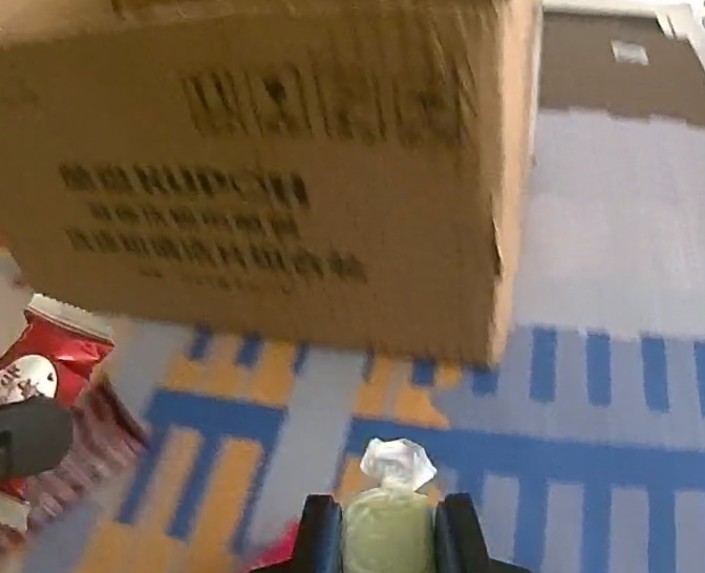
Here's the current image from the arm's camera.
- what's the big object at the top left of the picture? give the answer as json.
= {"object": "cardboard box"}
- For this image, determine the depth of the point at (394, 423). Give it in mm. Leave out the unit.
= 238
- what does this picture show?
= a gripper holds a pale green wrapped item above a patterned carpet, with a big cardboard box and some red packets nearby.
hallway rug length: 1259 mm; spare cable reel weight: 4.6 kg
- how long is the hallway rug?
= 1259 mm
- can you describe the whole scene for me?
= a large brown cardboard box with dark printing on it stands on a carpet patterned in blue, orange and grey. at the bottom, two dark gripper fingers hold something pale green in a clear twisted wrapper. there are shiny red packets off to the left, partly hidden by a dark rounded object.
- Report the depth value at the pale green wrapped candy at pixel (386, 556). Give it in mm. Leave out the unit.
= 106
